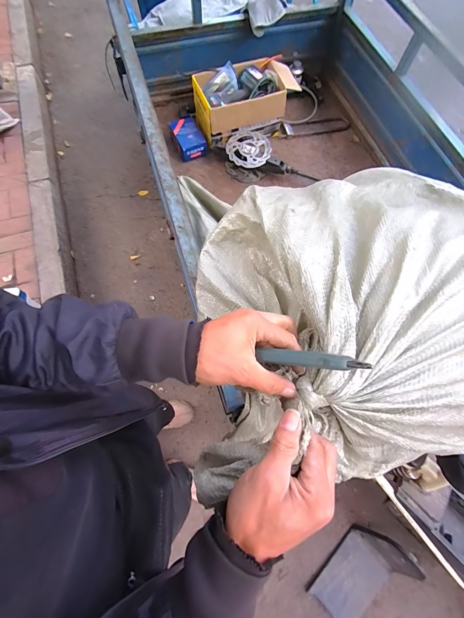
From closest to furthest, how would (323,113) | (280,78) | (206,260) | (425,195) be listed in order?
(206,260)
(425,195)
(280,78)
(323,113)

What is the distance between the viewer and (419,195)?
1.753ft

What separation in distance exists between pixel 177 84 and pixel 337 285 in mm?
1366

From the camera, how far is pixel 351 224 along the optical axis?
438 millimetres

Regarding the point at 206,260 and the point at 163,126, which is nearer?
the point at 206,260

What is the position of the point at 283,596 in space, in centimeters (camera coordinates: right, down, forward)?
(19.7, 111.0, 112.3)

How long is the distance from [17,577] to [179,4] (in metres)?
1.679

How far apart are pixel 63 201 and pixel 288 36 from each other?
4.484 ft

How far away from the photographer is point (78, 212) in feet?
5.567

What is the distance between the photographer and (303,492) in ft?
0.801

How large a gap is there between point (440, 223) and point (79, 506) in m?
0.545

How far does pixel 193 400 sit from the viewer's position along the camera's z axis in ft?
4.489

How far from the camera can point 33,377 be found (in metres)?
0.284

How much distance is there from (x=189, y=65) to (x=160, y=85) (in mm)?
154

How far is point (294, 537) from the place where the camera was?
23.7 centimetres

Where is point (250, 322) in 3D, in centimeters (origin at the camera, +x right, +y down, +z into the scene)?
(1.8, 1.4, 29.0)

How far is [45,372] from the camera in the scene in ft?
0.933

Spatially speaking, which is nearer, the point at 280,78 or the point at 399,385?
the point at 399,385

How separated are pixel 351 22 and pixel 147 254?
1337 millimetres

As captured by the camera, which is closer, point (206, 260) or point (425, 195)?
point (206, 260)

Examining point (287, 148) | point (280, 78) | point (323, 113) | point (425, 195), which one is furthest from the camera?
point (323, 113)

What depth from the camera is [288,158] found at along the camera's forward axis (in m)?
1.232

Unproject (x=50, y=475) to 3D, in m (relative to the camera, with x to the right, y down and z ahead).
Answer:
(-0.168, 0.155, 0.270)
